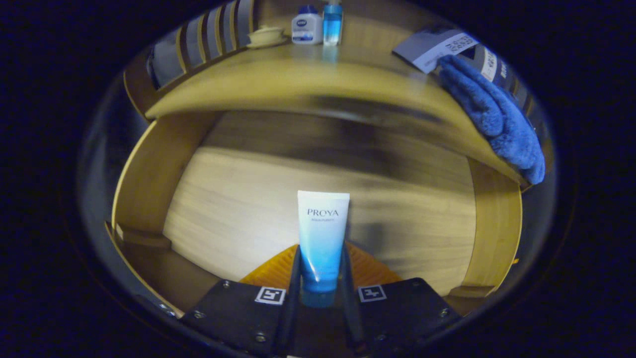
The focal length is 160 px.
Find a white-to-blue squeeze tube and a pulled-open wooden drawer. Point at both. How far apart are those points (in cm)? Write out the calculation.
White-to-blue squeeze tube: at (322, 234), depth ≈ 12.3 cm
Pulled-open wooden drawer: at (238, 199), depth ≈ 17.7 cm
Difference across the image ≈ 10.4 cm
Depth difference = 17.7 − 12.3 = 5.4 cm
Total distance = √(difference across the image² + depth difference²) = √(10.4² + 5.4²) = 11.7 cm
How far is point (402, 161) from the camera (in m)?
0.201
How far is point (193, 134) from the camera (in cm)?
18.4
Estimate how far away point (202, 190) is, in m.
0.179
